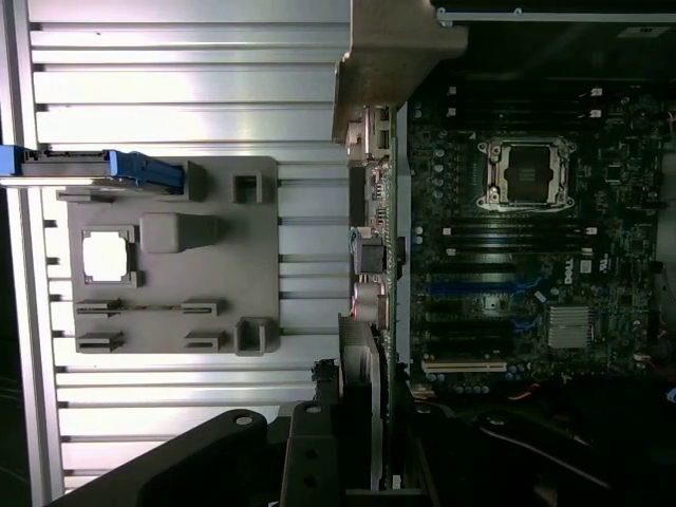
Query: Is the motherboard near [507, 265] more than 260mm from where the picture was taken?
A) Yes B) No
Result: A)
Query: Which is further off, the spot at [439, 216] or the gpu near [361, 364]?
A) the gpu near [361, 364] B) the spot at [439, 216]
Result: B)
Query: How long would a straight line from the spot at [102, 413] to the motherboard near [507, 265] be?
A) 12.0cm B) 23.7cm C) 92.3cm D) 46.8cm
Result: D)
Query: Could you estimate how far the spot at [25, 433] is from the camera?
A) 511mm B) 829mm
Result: A)
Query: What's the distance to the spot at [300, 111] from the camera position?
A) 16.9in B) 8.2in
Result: A)
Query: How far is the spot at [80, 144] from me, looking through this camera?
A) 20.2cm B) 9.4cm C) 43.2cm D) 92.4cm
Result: C)
